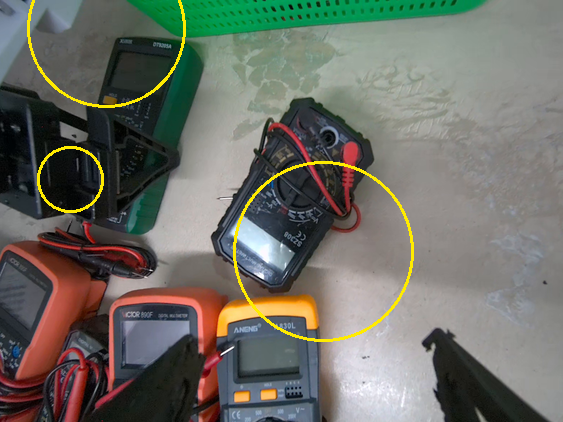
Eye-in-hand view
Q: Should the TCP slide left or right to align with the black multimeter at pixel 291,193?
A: left
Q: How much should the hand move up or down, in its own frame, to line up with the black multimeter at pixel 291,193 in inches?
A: 1.1 inches up
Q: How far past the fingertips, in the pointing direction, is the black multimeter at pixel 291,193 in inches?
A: 3.4 inches
